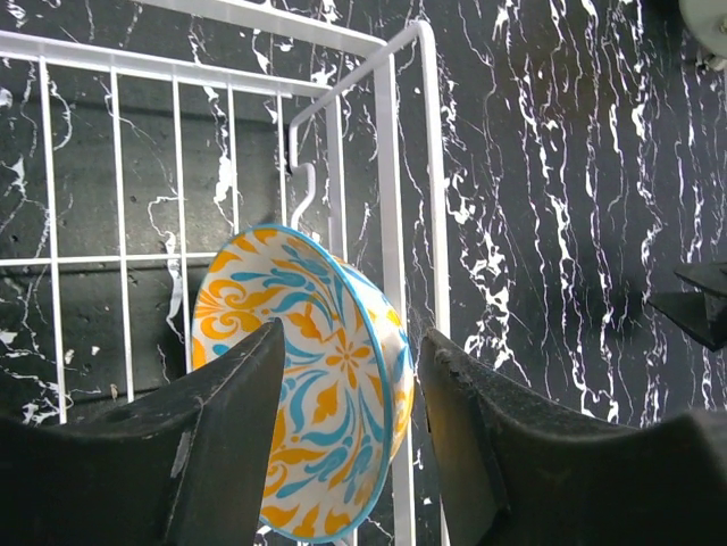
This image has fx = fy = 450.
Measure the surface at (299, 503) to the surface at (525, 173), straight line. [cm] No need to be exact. 34 cm
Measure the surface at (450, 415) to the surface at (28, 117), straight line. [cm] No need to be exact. 24 cm
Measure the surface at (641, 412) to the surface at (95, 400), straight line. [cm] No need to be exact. 54 cm
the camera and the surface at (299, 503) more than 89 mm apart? Yes
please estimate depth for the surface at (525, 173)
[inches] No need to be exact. 16 in
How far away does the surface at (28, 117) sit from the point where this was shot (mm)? 217 mm
